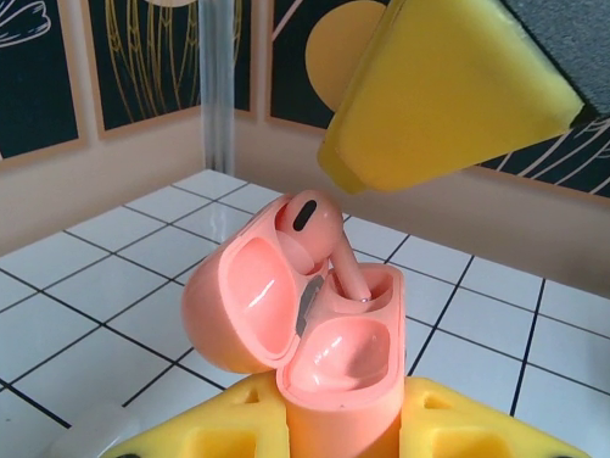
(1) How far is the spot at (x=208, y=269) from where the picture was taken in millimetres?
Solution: 83
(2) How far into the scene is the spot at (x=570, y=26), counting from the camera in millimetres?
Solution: 66
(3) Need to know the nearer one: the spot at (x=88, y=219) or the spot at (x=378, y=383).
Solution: spot at (x=378, y=383)
